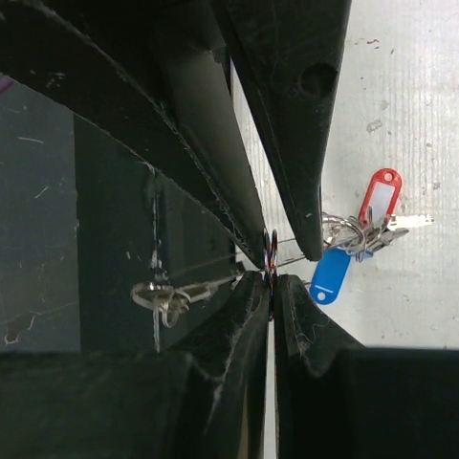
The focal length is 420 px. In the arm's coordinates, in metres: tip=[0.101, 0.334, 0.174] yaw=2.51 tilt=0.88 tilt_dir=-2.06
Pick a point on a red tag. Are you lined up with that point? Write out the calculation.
Red tag: at (387, 182)
Spot straight below the gripper: (313, 250)
Error right in the image: about 0.054 m
Error up in the image: about 0.051 m
Image right, in the arm's axes = (cos(yaw), sin(yaw)) = (cos(2.51), sin(2.51)) = (-0.807, 0.590)
Image up, in the arm's axes = (-sin(yaw), cos(yaw)) = (-0.590, -0.807)
Move = error right * image right + error up * image up = 0.054 * (-0.807, 0.590) + 0.051 * (-0.590, -0.807) = (-0.074, -0.009) m
Target = tip + move = (0.101, 0.334) + (-0.074, -0.009) = (0.027, 0.325) m
Length of the move = sqrt((-0.074)^2 + (-0.009)^2) = 0.075 m
Lined up (within 0.02 m)? 0.075 >= 0.02, so no
